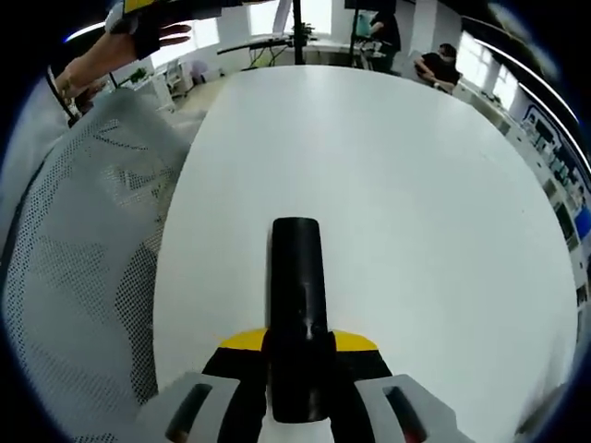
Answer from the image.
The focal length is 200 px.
depth at the desk near (416, 203): 180 millimetres.
